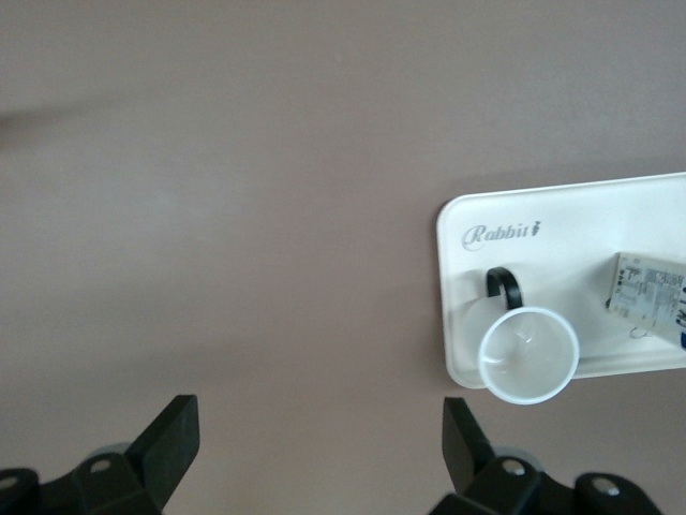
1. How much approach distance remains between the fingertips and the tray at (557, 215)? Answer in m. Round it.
That'd be 0.31 metres.
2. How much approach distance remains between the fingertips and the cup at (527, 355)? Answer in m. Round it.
That'd be 0.30 metres.
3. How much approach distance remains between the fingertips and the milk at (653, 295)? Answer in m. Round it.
That'd be 0.25 metres.
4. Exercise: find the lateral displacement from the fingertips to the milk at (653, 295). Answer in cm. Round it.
Approximately 32 centimetres to the right.
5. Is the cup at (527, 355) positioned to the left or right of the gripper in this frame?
The cup at (527, 355)? right.
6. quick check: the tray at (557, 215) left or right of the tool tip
Going by the photo, right.
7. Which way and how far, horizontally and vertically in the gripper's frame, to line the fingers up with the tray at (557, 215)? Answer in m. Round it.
You'd move 0.25 metres to the right and 0.09 metres up.
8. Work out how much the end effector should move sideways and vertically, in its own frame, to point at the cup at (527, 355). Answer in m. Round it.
To line the gripper up with the cup at (527, 355) in its own frame, it should move 0.22 metres to the right and 0.07 metres down.
